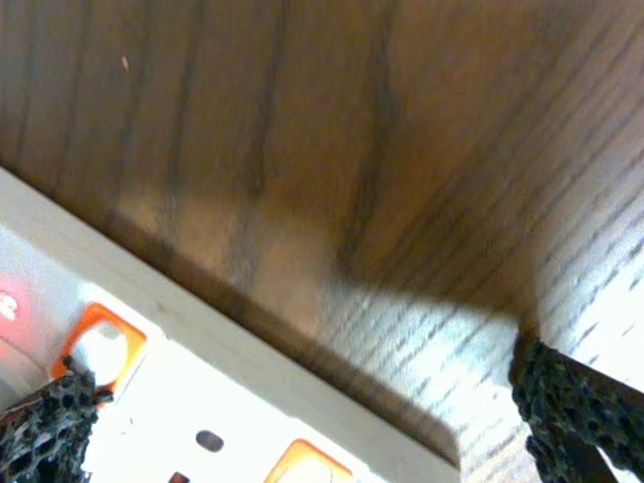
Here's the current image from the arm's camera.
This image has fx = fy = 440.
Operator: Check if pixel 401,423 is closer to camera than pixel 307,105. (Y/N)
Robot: N
